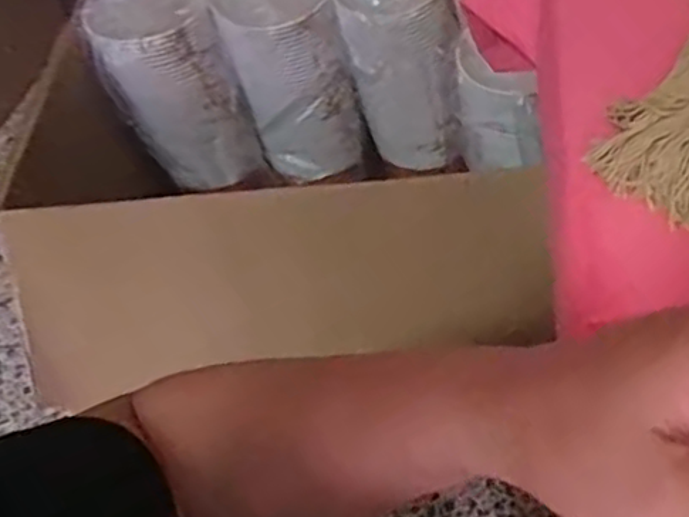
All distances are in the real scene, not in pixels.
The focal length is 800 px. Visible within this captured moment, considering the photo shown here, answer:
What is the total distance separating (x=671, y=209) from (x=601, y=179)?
4.4cm

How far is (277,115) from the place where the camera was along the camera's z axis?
1.272 m

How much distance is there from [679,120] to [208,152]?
0.993 m

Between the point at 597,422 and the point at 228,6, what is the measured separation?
1.072 metres

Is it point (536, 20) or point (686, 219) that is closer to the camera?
point (686, 219)

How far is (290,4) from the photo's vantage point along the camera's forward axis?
46.82 inches

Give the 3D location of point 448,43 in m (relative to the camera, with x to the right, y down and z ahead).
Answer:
(0.147, -0.308, 1.128)

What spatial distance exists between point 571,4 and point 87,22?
0.769m

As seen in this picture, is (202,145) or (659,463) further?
(202,145)

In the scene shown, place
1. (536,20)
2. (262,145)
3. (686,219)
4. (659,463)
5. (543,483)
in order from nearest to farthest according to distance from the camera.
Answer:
(659,463), (543,483), (686,219), (536,20), (262,145)

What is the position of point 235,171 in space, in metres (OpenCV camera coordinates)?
(-0.167, -0.143, 1.357)

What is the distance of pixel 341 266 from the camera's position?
996mm

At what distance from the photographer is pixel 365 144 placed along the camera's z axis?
4.310ft

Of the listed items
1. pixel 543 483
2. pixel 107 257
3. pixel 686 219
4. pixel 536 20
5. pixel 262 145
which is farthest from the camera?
pixel 262 145

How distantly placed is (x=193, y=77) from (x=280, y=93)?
0.393 feet

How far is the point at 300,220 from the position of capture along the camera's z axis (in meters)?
0.988

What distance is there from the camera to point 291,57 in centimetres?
118.3

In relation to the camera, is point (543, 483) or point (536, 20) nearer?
point (543, 483)

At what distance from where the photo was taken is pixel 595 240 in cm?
44.2

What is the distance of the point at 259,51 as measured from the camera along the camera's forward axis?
117.6 centimetres

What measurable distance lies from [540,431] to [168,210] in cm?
80.8

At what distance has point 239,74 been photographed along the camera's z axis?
1.210 metres

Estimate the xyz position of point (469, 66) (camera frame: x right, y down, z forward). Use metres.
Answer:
(0.154, -0.241, 0.983)
